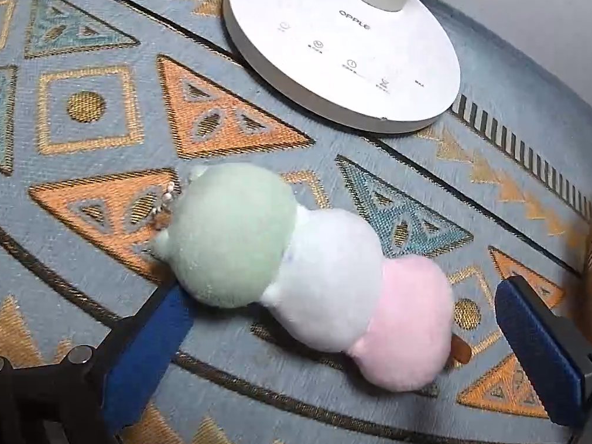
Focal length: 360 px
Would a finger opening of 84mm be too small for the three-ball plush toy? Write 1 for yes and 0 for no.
0
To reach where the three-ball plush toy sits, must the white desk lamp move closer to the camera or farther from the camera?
closer
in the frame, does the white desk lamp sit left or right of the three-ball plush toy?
right
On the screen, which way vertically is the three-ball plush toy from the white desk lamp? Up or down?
down
